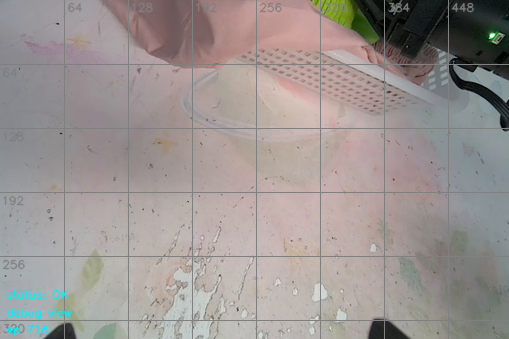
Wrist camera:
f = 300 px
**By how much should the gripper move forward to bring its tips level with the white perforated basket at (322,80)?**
31.4 centimeters.

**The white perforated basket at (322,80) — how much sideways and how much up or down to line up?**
13.2 centimeters right, 0.6 centimeters up.

